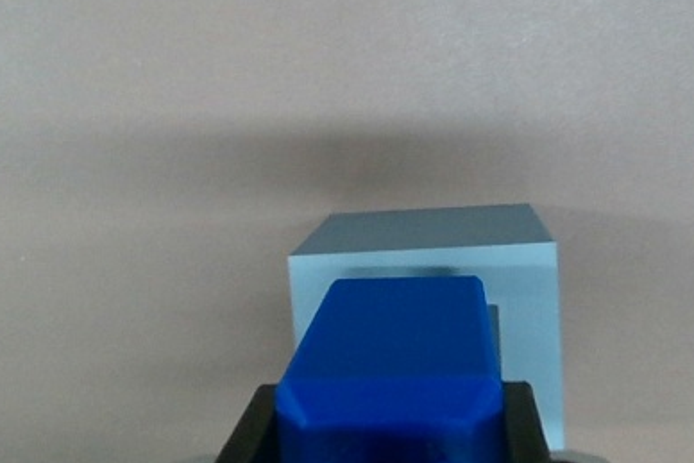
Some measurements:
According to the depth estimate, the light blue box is 232 mm from the camera.
